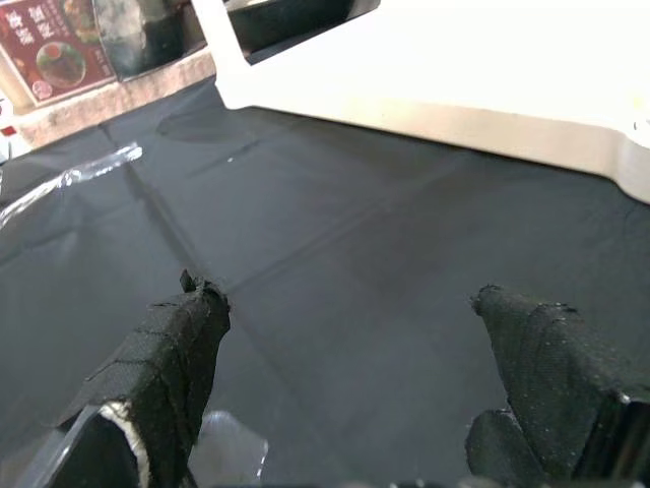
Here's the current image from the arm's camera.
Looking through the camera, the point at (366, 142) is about 0.38 m away.
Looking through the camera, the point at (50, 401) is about 0.22 m away.
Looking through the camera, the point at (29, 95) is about 0.88 m away.
